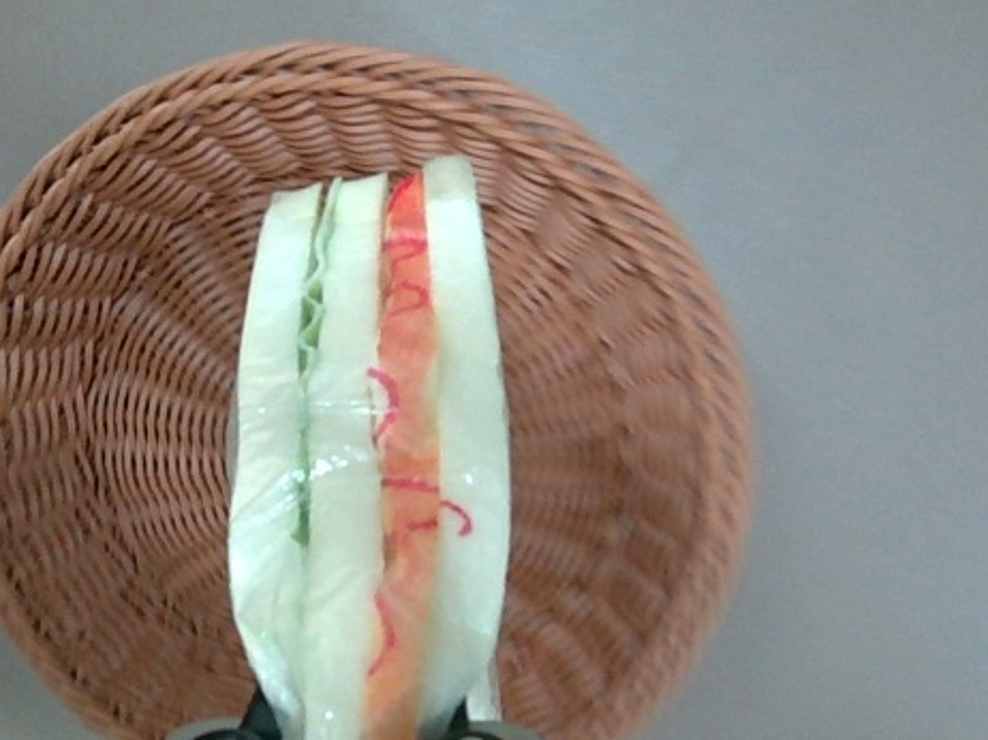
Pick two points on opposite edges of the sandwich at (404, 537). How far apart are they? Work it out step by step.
Actual size ≈ 4.6 cm
Opposite edges: (229, 537), (510, 537)
Apparent size = 510 - 229 = 281 px
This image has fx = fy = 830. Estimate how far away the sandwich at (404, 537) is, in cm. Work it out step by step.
Depth = focal length * actual size / apparent size = 830 * 4.6 / 281 = 13.6 cm
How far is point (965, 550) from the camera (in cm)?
34.5
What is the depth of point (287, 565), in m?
0.13
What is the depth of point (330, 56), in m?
0.26
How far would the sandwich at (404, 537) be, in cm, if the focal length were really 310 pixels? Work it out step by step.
Depth = focal length * actual size / apparent size = 310 * 4.6 / 281 = 5.1 cm
